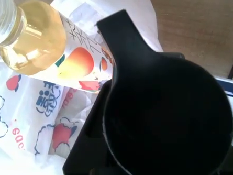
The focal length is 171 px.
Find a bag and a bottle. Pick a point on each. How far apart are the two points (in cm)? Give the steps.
Bag: at (7, 120), depth ≈ 26.3 cm
Bottle: at (38, 37), depth ≈ 13.1 cm
Difference across the image ≈ 14.7 cm
Depth difference = 26.3 − 13.1 = 13.2 cm
Distance = √(difference across the image² + depth difference²) = √(14.7² + 13.2²) = 19.8 cm
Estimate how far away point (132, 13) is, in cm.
19.5
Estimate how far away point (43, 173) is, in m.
0.26
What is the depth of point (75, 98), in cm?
27.3
